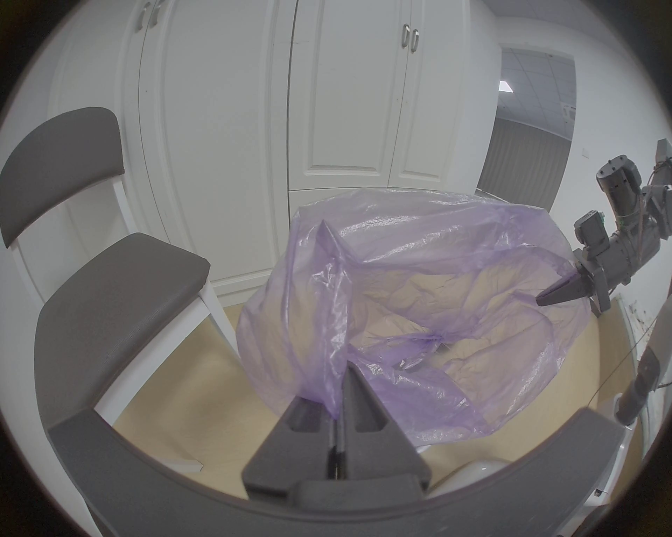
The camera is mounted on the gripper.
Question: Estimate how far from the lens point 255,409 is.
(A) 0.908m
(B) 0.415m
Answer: B

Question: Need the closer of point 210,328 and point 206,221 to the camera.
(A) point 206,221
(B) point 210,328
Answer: A

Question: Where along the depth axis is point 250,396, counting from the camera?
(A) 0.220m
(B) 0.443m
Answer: B

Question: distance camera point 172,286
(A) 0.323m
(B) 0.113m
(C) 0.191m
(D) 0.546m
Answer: C

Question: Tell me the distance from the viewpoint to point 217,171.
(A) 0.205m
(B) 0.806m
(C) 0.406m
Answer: C

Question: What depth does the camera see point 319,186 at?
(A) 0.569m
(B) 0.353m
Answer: A

